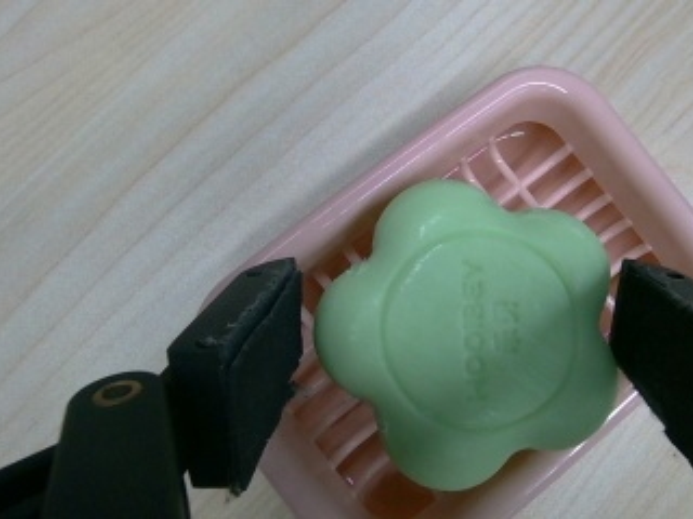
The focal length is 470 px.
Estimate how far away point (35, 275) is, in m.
0.14
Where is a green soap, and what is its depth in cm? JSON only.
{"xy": [458, 340], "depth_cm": 9.5}
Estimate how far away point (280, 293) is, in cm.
8.4
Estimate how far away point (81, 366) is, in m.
0.14
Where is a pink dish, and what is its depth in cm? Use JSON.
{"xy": [535, 141], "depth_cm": 13.7}
